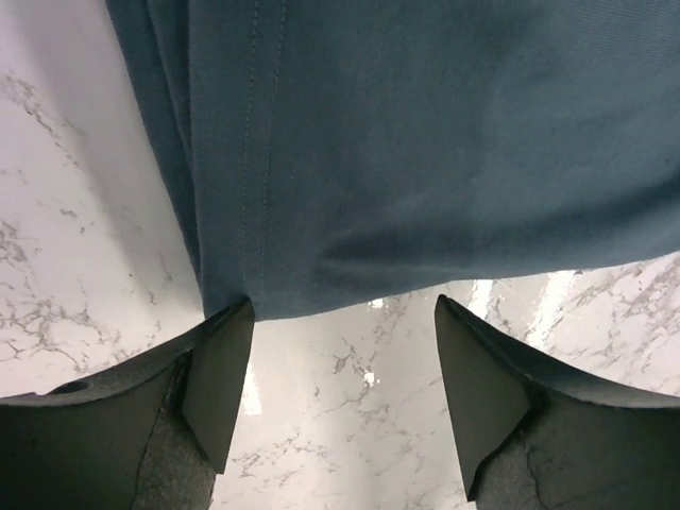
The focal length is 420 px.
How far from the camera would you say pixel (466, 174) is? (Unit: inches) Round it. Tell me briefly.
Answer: Looks like 6 inches.
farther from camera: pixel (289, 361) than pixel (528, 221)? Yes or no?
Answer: Yes.
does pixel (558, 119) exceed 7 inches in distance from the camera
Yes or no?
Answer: No.
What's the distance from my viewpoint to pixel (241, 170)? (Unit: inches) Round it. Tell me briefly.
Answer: About 5 inches.
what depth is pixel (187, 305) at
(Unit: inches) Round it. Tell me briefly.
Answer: Around 6 inches.
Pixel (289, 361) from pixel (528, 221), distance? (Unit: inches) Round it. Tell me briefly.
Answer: About 5 inches apart.
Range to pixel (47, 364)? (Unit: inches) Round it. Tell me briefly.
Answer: Its depth is about 6 inches.
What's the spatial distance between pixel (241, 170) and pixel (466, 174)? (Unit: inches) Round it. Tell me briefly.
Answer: 3 inches
